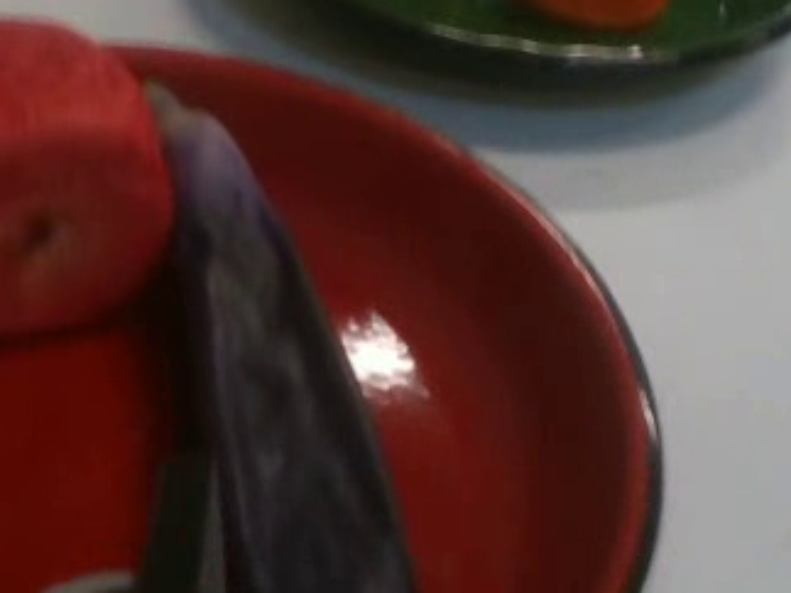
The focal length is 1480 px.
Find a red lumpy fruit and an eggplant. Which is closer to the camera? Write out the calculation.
Red lumpy fruit: at (28, 172), depth ≈ 34.0 cm
Eggplant: at (322, 584), depth ≈ 27.8 cm
Comparison: 27.8 < 34.0
Answer: eggplant
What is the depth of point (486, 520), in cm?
33.2
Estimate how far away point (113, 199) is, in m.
0.352
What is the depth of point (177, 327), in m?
0.367
